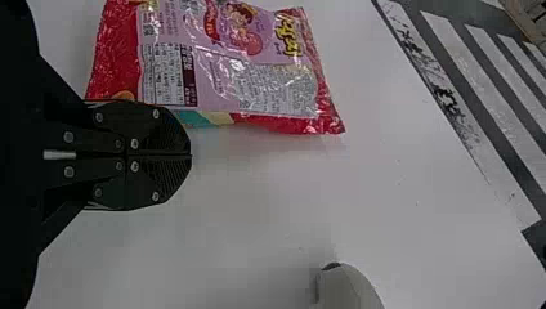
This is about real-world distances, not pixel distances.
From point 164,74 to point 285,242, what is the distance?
0.17 meters

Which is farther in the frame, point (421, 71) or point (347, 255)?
point (421, 71)

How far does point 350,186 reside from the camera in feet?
1.03

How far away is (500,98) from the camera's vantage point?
282.9 cm

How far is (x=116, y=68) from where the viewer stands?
217mm

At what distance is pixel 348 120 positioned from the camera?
1.206 ft

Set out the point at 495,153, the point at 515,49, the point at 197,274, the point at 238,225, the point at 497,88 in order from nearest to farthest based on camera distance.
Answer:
1. the point at 197,274
2. the point at 238,225
3. the point at 495,153
4. the point at 497,88
5. the point at 515,49

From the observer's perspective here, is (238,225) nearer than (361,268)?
Yes

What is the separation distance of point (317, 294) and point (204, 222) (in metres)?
0.11

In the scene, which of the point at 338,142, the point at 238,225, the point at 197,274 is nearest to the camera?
the point at 197,274

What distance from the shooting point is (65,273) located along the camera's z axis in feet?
0.57

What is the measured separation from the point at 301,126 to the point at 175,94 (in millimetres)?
128

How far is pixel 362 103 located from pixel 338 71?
6.0 cm

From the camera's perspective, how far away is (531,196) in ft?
7.03

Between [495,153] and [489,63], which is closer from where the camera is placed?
[495,153]

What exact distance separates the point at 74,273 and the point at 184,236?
7.1 cm

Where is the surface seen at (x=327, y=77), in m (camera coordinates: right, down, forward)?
(0.070, -0.105, 0.391)

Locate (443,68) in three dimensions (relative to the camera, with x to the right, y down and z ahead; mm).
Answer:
(1522, -774, 2542)

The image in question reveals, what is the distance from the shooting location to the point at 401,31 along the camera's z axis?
2.51m

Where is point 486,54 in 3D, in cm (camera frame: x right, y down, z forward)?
(248.5, -117.6, 330.0)

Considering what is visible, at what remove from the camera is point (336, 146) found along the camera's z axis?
1.100 feet

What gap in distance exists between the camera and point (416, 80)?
19.84 inches

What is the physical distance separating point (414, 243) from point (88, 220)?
1.041 ft
